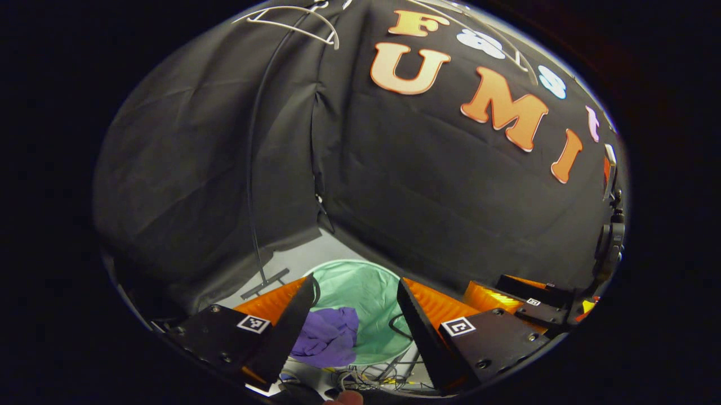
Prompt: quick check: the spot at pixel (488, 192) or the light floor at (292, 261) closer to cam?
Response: the spot at pixel (488, 192)

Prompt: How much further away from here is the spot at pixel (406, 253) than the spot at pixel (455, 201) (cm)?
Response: 26cm

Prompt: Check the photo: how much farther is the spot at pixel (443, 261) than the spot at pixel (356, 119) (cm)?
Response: 16cm

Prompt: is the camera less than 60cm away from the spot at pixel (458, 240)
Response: no

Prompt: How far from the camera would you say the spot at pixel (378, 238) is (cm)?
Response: 97cm

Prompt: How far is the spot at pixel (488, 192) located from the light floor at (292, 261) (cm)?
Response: 104cm

